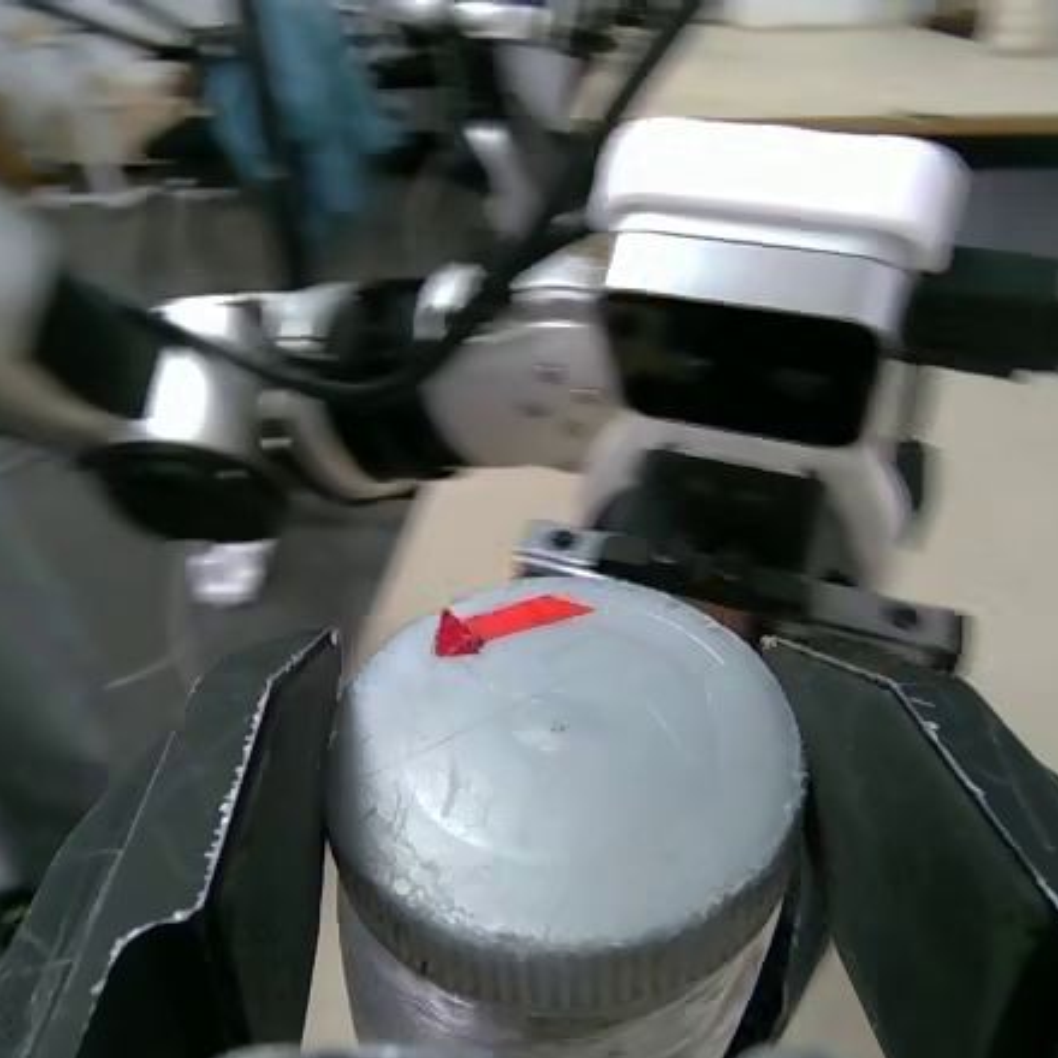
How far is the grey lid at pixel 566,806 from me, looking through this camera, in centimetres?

About 8.0 centimetres.

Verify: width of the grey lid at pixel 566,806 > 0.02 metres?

yes

